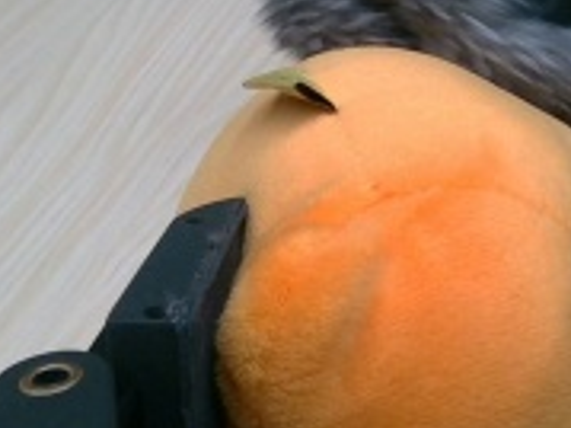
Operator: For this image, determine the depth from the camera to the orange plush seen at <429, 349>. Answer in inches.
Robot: about 3 inches
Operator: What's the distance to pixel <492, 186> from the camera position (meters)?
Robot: about 0.09 meters
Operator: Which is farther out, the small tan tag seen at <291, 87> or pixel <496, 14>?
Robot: pixel <496, 14>
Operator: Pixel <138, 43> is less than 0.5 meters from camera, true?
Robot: yep
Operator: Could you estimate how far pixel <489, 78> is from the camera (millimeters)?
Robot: about 138 millimeters
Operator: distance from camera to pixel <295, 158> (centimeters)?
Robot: about 10 centimeters
